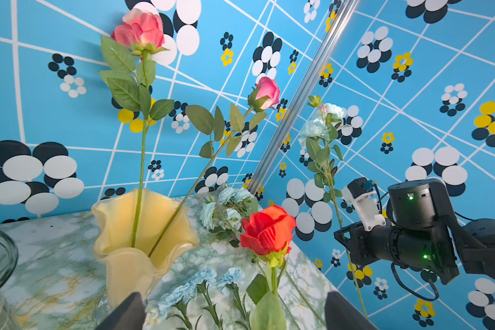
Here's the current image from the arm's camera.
Input: If a sheet were pulled sideways across the picture so it covered the yellow vase before the red rose near (x=269, y=226), which side would it come from, left or right?
Output: left
Input: Drawing a vertical line through the red rose near (x=269, y=226), how many of the yellow vase and the red rose near (x=269, y=226) lie strictly to its right in the picture: one or none?
Output: none
